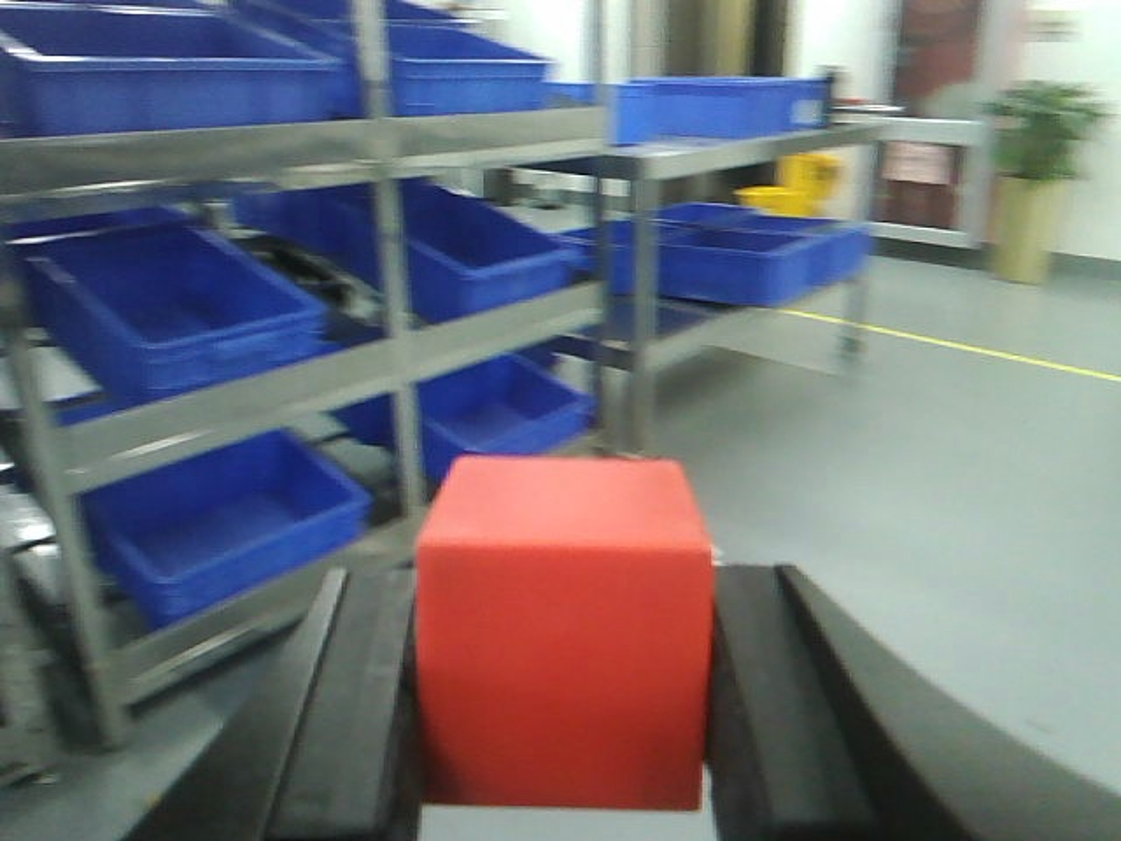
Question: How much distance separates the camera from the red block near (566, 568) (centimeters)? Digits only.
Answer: 9.1

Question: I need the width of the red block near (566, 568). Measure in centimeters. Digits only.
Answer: 3.2

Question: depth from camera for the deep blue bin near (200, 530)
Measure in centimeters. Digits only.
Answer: 182.7

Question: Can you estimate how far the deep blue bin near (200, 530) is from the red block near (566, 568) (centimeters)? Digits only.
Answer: 191.2

